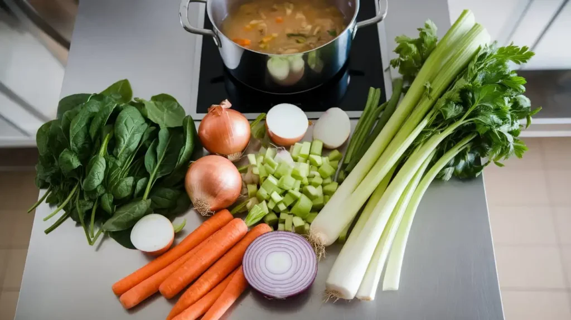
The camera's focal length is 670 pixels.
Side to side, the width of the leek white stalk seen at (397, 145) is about 4 centimetres.
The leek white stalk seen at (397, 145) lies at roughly 90 centimetres from the camera.
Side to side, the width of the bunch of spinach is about 22 centimetres.
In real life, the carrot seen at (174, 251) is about 18 centimetres long.
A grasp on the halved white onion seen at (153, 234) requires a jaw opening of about 6 centimetres.
